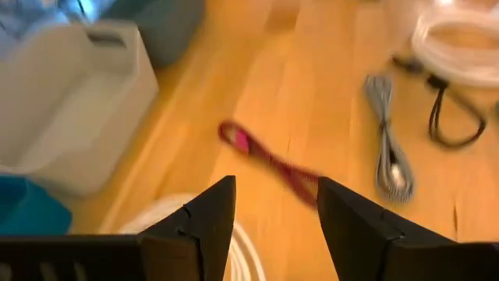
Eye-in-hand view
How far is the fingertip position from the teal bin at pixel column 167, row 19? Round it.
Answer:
29 cm
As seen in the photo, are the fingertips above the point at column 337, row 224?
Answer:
yes
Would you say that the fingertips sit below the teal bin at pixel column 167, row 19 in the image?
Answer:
yes
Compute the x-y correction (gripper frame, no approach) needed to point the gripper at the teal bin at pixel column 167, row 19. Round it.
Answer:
12 cm left; 9 cm up
